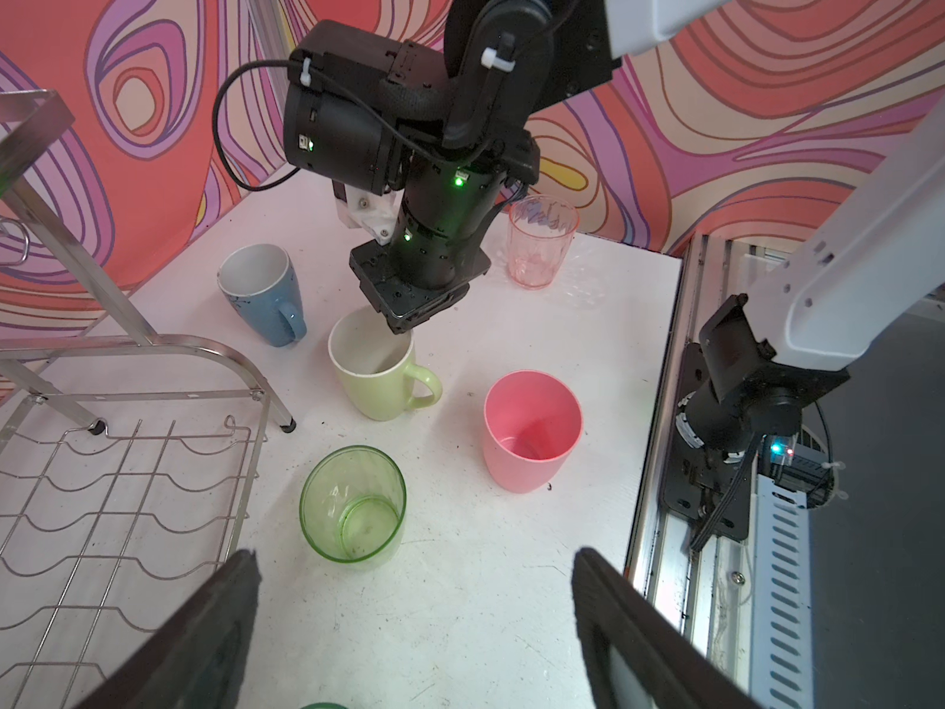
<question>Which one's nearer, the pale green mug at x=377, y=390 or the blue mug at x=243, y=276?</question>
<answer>In the depth comparison of the pale green mug at x=377, y=390 and the blue mug at x=243, y=276, the closer one is the pale green mug.</answer>
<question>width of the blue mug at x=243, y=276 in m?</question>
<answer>The real-world width of the blue mug at x=243, y=276 is close to 0.073 meters.</answer>
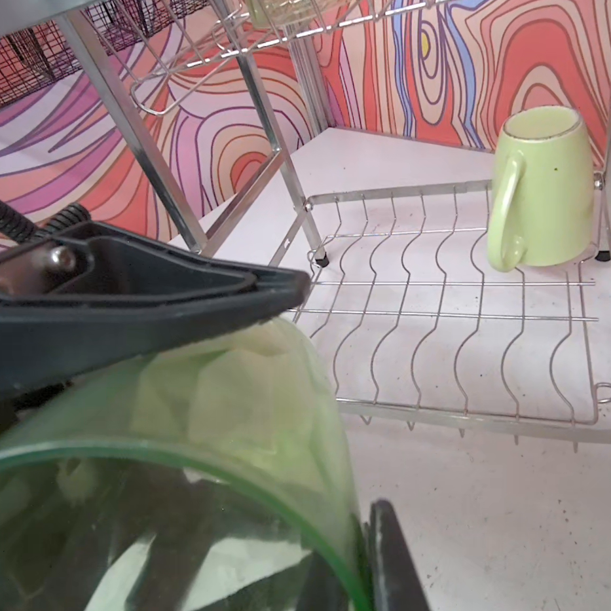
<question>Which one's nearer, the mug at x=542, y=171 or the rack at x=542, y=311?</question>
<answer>In the depth comparison of the mug at x=542, y=171 and the rack at x=542, y=311, the closer one is the mug.</answer>
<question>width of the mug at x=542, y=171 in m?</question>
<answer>The real-world width of the mug at x=542, y=171 is close to 0.080 meters.</answer>
